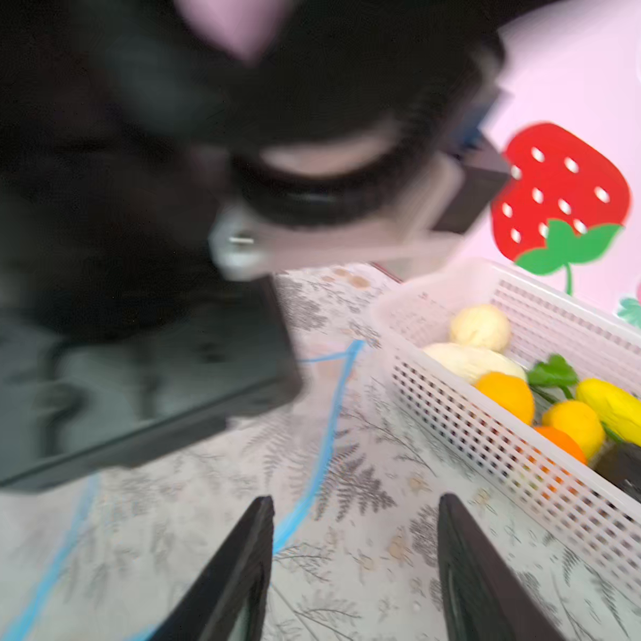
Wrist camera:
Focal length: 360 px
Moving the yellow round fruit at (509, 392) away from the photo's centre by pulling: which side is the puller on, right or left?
Right.
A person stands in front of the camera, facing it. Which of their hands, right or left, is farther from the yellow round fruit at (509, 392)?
Right.
